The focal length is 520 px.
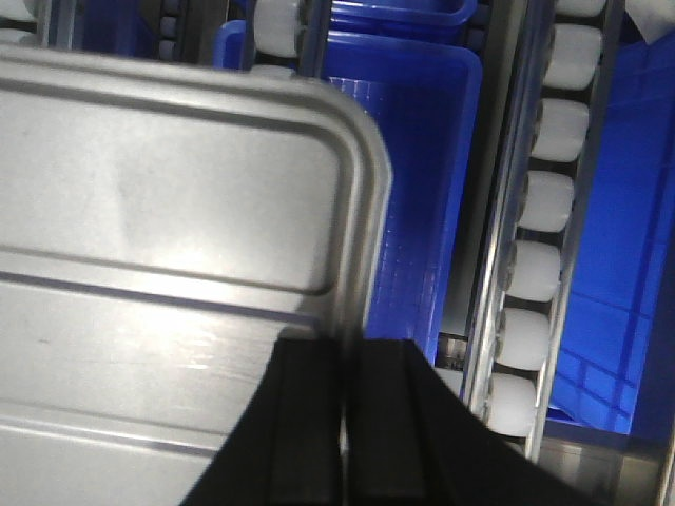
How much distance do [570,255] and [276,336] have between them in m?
0.189

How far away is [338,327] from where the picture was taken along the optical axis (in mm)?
120

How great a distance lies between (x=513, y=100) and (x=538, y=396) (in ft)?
0.501

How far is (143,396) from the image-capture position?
0.453 ft

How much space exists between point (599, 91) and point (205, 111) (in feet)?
0.730

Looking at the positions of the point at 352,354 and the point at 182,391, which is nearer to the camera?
the point at 352,354

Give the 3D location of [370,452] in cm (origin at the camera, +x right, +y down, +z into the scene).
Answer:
(0.5, 3.4, 8.2)

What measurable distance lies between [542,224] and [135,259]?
203 millimetres

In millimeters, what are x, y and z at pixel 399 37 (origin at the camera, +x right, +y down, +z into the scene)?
(85, -275, 729)

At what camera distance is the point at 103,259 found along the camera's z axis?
131mm

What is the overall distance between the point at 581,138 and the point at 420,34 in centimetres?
52.7

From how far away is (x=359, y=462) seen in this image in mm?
80

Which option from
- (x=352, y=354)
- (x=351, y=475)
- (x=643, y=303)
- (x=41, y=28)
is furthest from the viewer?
(x=643, y=303)

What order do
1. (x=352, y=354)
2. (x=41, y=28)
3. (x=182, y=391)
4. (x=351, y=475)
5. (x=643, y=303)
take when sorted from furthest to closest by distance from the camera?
(x=643, y=303) > (x=41, y=28) > (x=182, y=391) > (x=352, y=354) > (x=351, y=475)

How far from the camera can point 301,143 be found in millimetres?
120

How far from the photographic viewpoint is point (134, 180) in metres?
0.127

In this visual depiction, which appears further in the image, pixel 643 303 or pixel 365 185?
pixel 643 303

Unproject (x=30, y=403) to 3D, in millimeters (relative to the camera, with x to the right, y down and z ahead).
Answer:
(-83, 46, 142)

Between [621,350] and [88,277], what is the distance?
0.438 m

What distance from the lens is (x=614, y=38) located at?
0.267 meters

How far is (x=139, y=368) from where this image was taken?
0.447 feet

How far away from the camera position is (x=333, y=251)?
0.408ft
